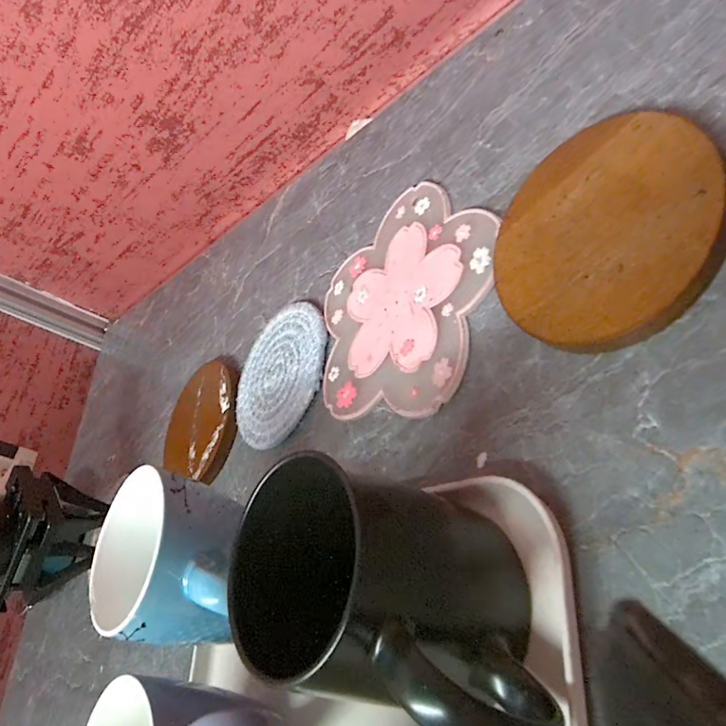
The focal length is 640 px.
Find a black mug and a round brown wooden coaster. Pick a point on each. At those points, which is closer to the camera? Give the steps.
Black mug: pixel (374, 584), depth ≈ 21.6 cm
Round brown wooden coaster: pixel (621, 219), depth ≈ 28.4 cm
Compare the depths: 21.6 < 28.4
Closer: black mug
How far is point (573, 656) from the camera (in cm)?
23.3
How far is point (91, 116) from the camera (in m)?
0.609
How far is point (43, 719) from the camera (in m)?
0.609
